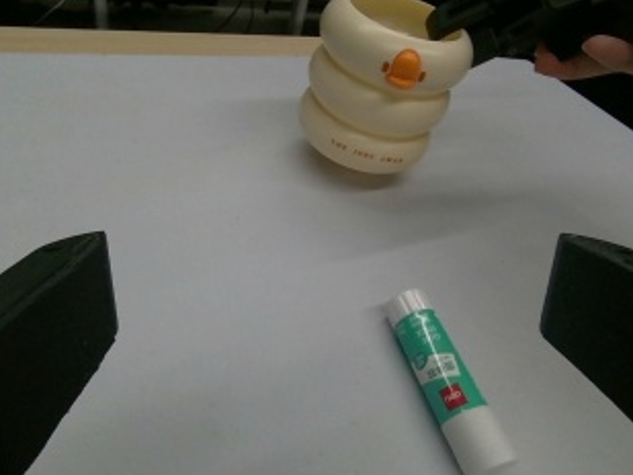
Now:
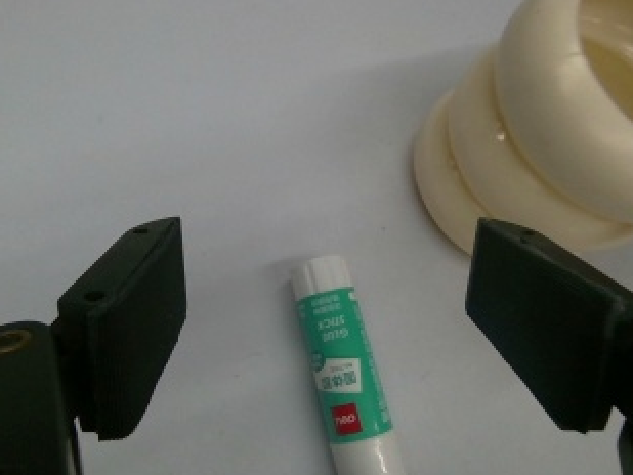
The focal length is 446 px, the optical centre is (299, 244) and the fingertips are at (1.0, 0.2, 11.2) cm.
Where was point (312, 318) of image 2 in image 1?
[411, 330]
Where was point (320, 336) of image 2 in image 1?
[420, 341]
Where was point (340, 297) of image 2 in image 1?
[428, 313]
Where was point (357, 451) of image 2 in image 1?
[467, 419]
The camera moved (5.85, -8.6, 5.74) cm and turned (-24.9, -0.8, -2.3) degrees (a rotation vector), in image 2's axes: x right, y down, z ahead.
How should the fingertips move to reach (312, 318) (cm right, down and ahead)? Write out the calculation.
Match in image 1: (411, 330)
Lens distortion: small
Without the rotation = (411, 330) rotated by (24.9, 0.8, 2.3) degrees = (419, 138)
Disparity in y = 138 - 318 = -180 px
Pixels from centre = 138 - 244 = -106 px
Depth = (focal length · move down - pixels from centre · move ahead) / disparity = (446 · (-8.6) - (-106) · 5.74) / (-180) = (-3835.6 - (-608.44)) / (-180) = -3227.16 / (-180) = 17.9 cm
Right of the camera = (x - centre x) · depth / focal length = (312 - 299) · 17.9 / 446 = 0.5 cm
Down from the camera = (y - centre y) · depth / focal length = (318 - 244) · 17.9 / 446 = 3.0 cm
Offset = (right, down, depth) - fingertips = (0.5, 3.0, 17.9) - (1.0, 0.2, 11.2) = (-0.5, 2.8, 6.7) cm
Would the fingertips close on that exact spot? no
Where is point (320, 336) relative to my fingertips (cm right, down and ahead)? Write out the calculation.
Match in image 1: (420, 341)
Lens distortion: small
Without the rotation = (420, 341) rotated by (24.9, 0.8, 2.3) degrees = (427, 149)
Disparity in y = 149 - 336 = -187 px
Pixels from centre = 149 - 244 = -95 px
Depth = (focal length · move down - pixels from centre · move ahead) / disparity = (446 · (-8.6) - (-95) · 5.74) / (-187) = (-3835.6 - (-545.3)) / (-187) = -3290.3 / (-187) = 17.6 cm
Right of the camera = (x - centre x) · depth / focal length = (320 - 299) · 17.6 / 446 = 0.8 cm
Down from the camera = (y - centre y) · depth / focal length = (336 - 244) · 17.6 / 446 = 3.6 cm
Offset = (right, down, depth) - fingertips = (0.8, 3.6, 17.6) - (1.0, 0.2, 11.2) = (-0.2, 3.4, 6.4) cm
Would the fingertips close on that exact spot? no
